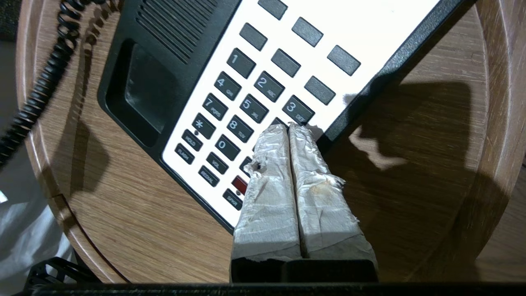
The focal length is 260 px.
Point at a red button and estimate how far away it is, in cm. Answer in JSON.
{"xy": [240, 184], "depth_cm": 15.5}
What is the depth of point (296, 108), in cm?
13.2
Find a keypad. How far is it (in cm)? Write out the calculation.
Position in the image: (252, 107)
Opposite edges: (243, 100), (264, 117)
Span in pixels = √((264 − 243)² + (117 − 100)²) = 27 px
True span ≈ 1.4 cm
Distance = focal length × true span / span in pixels = 260 × 1.4 / 27 = 13.5 cm
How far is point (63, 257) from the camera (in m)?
0.527
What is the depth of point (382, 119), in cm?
15.4
